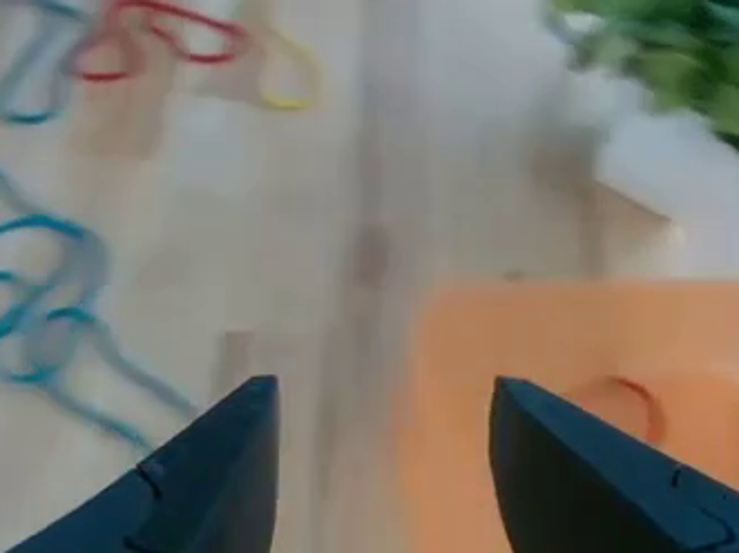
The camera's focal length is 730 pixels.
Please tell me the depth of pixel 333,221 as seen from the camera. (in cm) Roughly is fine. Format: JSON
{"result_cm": 33}

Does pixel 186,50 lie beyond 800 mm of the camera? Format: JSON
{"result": false}

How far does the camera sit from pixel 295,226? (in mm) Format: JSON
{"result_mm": 328}

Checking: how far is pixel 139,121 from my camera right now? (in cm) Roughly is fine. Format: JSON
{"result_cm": 34}

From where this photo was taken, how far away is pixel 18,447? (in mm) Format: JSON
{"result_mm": 250}

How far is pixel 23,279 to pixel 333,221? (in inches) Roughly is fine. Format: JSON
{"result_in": 5}

